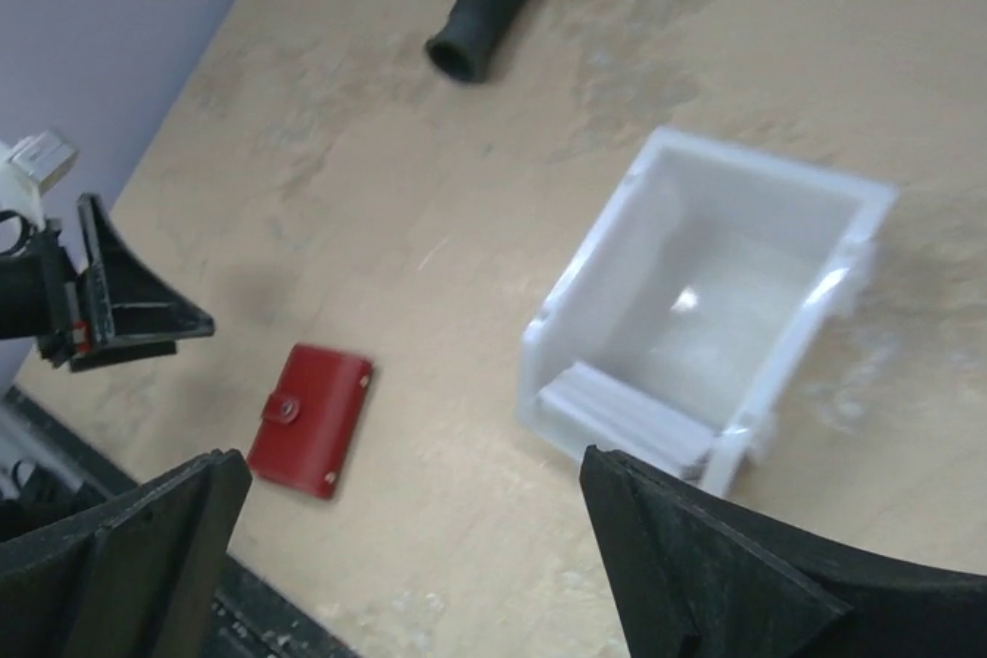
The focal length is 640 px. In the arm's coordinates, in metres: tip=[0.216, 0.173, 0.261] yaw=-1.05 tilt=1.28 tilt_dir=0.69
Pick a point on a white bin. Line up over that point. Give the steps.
White bin: at (726, 251)
Going straight down, the gripper lands at: (642, 532)
Gap right in the picture ≈ 0.071 m
Gap up in the picture ≈ 0.159 m
Picture right, in the arm's axes = (cos(yaw), sin(yaw)) = (cos(-1.05), sin(-1.05)) = (0.498, -0.867)
Picture up, in the arm's axes = (-sin(yaw), cos(yaw)) = (0.867, 0.498)
Move = gap right × picture right + gap up × picture up = 0.071 × (0.498, -0.867) + 0.159 × (0.867, 0.498) = (0.173, 0.018) m
New position = tip + move = (0.216, 0.173) + (0.173, 0.018) = (0.389, 0.191) m
Distance to move = √(0.173² + 0.018²) = 0.174 m
Already lined up (within 0.02 m)? 0.174 ≥ 0.02, so no
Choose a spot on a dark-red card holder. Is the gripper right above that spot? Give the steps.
Dark-red card holder: at (310, 413)
Going straight down, the gripper lands at: (642, 532)
Gap right in the picture ≈ -0.219 m
Gap up in the picture ≈ 0.093 m
Picture right, in the arm's axes = (cos(yaw), sin(yaw)) = (cos(-1.05), sin(-1.05)) = (0.498, -0.867)
Picture up, in the arm's axes = (-sin(yaw), cos(yaw)) = (0.867, 0.498)
Move = gap right × picture right + gap up × picture up = -0.219 × (0.498, -0.867) + 0.093 × (0.867, 0.498) = (-0.028, 0.236) m
New position = tip + move = (0.216, 0.173) + (-0.028, 0.236) = (0.188, 0.409) m
Distance to move = √((-0.028)² + 0.236²) = 0.238 m
Lined up (within 0.02 m)? 0.238 ≥ 0.02, so no
